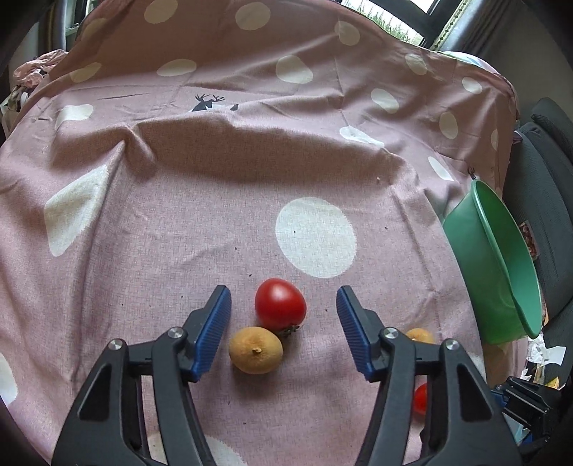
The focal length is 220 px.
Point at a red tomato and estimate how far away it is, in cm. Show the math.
Pixel: (279, 304)
Endpoints: (255, 300), (306, 311)
Size in the image = sqrt((306 - 255)^2 + (311 - 300)^2) = 52 px
True size: about 2.8 cm
Distance from the camera = focal length * true size / size in the image = 220 * 2.8 / 52 = 11.8 cm
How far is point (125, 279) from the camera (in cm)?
10.5
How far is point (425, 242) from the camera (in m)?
0.17
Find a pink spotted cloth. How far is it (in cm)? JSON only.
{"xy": [197, 146], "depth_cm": 15.5}
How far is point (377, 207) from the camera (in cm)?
19.7
